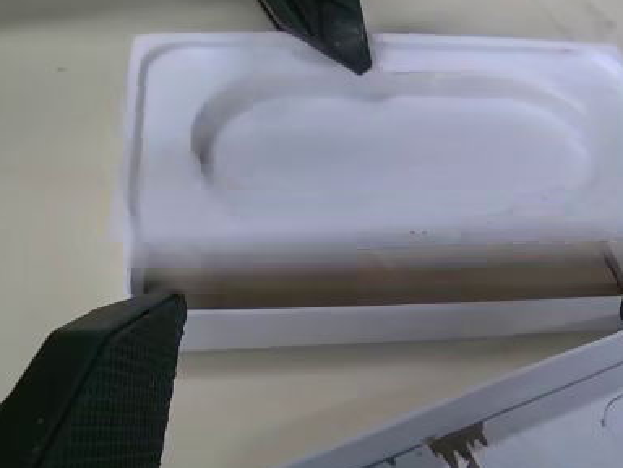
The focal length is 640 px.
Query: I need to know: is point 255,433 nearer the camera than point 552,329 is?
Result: Yep.
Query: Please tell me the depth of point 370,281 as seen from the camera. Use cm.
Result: 19.3 centimetres.
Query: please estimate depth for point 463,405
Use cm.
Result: 18.3 centimetres.
